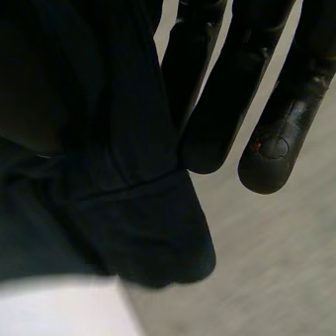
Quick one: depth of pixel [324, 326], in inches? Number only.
23.1

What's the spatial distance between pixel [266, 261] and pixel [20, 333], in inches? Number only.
15.3

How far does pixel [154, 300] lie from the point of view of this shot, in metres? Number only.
0.707

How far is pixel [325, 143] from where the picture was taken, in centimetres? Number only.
64.2

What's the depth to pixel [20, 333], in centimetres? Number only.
46.5

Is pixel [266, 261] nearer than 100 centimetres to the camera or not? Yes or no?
yes

